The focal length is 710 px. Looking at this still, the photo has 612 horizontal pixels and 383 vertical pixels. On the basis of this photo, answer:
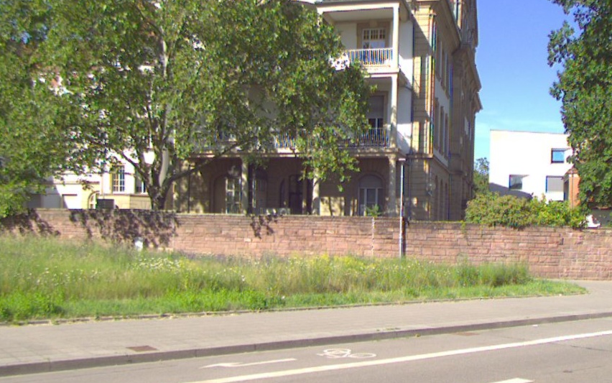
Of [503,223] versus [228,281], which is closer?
[228,281]

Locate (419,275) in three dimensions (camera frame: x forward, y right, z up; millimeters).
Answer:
(19759, 3175, -2272)

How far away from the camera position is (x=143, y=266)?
55.8 feet

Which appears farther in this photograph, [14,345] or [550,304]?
[550,304]

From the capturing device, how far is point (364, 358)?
31.9ft

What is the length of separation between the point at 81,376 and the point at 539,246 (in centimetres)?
2502

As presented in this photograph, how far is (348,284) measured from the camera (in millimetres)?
18212

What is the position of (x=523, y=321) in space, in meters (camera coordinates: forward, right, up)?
(14.61, 4.56, -2.61)

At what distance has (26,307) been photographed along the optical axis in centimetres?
1158

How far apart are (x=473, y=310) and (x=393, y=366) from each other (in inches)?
265

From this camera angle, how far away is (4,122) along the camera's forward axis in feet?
96.6

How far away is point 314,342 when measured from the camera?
11.2 metres

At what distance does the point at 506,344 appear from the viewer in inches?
444

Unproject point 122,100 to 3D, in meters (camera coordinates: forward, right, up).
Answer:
(33.39, -8.36, 3.93)

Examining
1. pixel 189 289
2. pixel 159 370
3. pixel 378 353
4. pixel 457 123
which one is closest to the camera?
pixel 159 370

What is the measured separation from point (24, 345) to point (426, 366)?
17.4ft

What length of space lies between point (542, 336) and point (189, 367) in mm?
6592

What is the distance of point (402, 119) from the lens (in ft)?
141

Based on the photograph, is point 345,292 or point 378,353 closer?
point 378,353

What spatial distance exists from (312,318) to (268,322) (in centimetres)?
105

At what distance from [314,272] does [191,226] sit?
50.6 ft

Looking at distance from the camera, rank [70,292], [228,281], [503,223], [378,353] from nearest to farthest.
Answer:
[378,353], [70,292], [228,281], [503,223]

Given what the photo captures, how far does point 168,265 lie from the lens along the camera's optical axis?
18.5m
